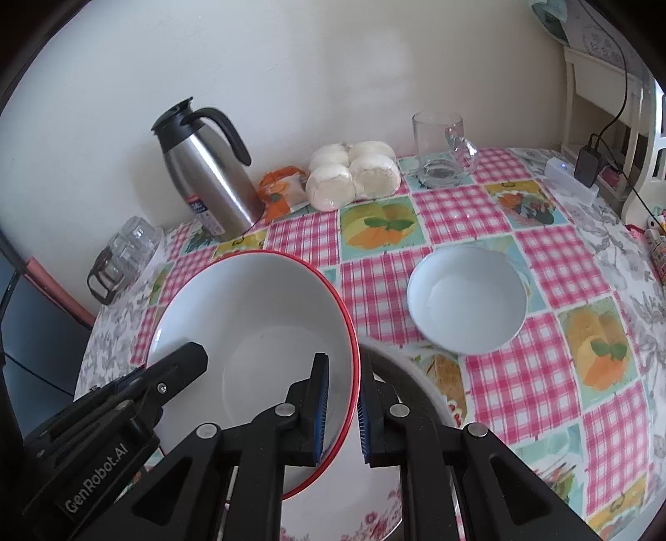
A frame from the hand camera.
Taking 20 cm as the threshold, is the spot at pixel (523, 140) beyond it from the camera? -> yes
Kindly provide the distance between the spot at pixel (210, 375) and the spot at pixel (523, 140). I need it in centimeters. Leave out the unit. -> 72.1
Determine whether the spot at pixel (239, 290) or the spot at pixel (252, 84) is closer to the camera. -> spot at pixel (239, 290)
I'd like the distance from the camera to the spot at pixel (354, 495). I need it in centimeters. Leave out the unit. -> 15.9
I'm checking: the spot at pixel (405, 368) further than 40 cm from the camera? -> no
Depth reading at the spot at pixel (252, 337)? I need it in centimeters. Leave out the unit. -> 15.5
